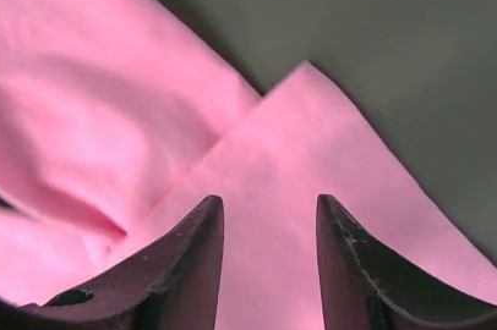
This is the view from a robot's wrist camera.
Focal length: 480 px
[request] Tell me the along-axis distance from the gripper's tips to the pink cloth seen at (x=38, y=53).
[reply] 7.4 centimeters
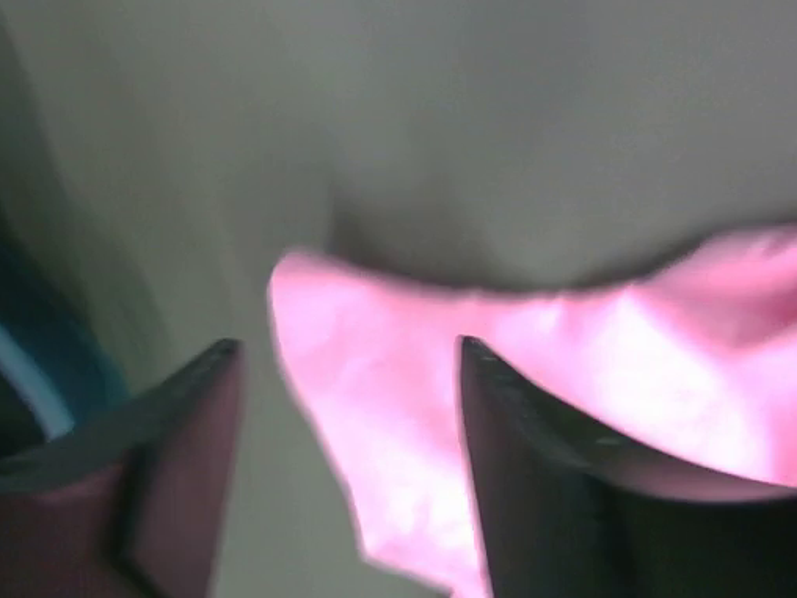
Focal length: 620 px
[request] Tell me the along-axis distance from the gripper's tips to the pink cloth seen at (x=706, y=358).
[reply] 2.4 centimeters
